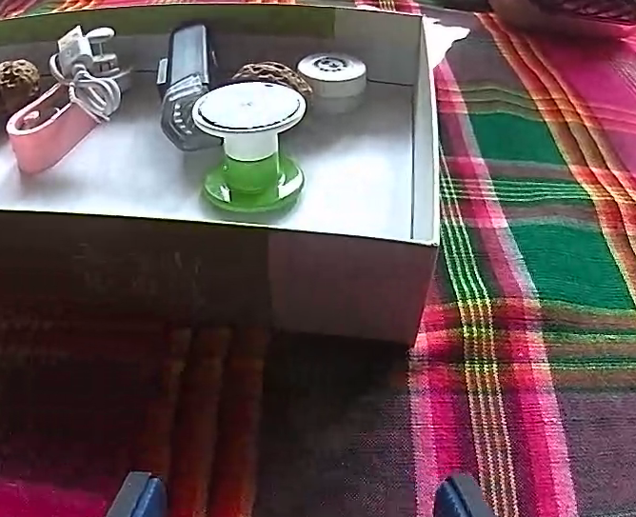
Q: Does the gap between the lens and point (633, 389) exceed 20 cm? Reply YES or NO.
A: NO
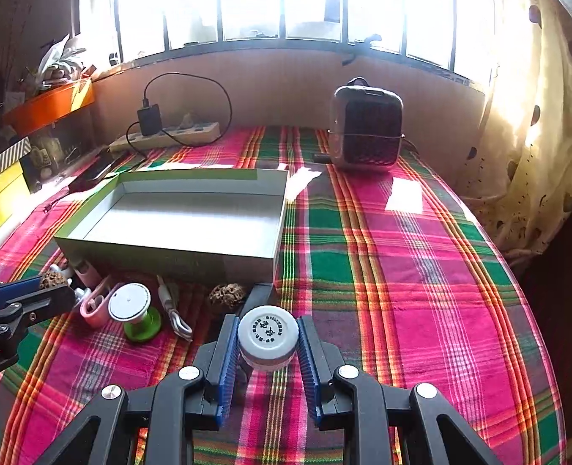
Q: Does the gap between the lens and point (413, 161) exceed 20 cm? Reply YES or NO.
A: YES
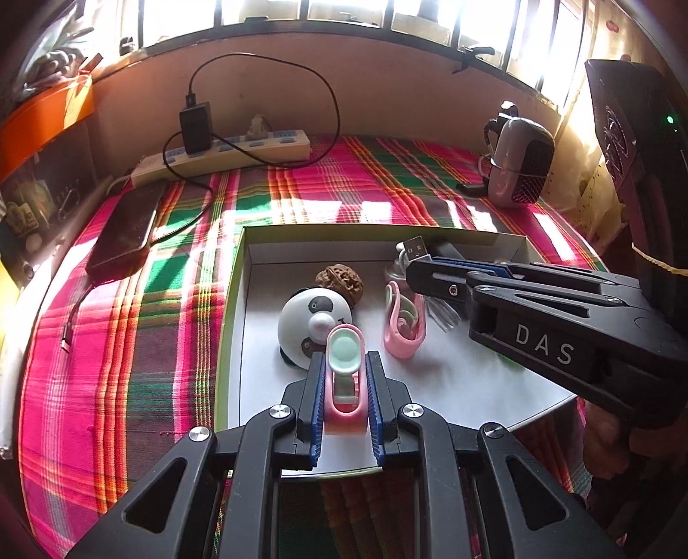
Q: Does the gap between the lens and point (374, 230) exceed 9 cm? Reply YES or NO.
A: YES
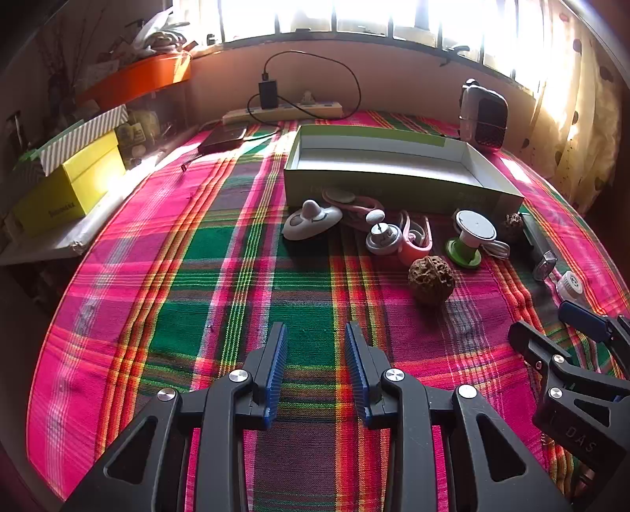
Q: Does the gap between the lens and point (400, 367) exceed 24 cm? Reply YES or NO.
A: NO
